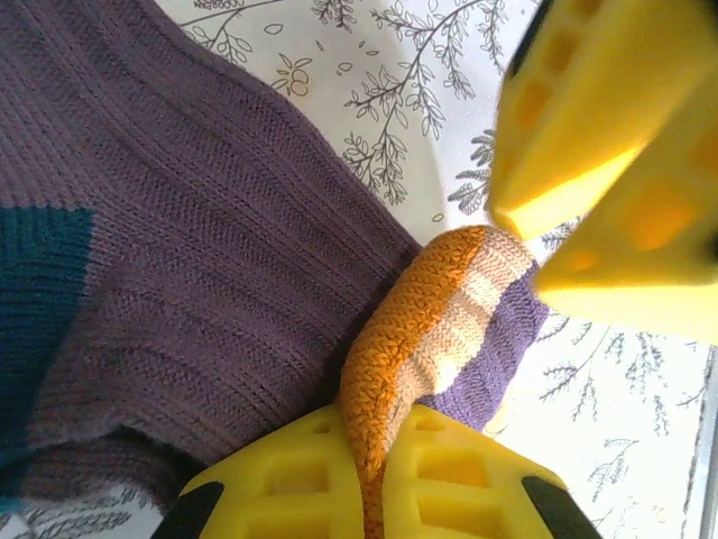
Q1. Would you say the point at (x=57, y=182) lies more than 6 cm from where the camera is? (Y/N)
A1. Y.

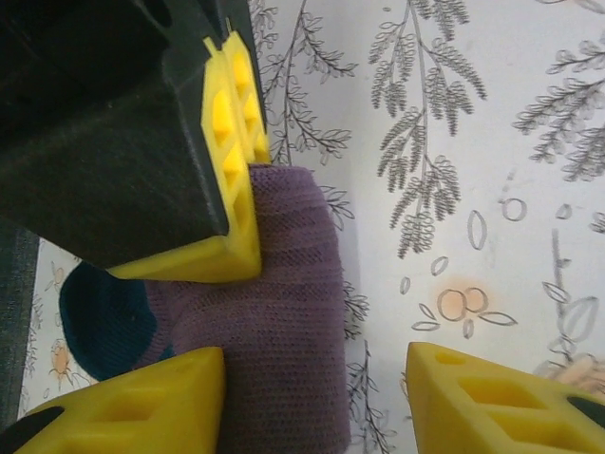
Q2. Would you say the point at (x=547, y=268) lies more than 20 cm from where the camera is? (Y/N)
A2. N.

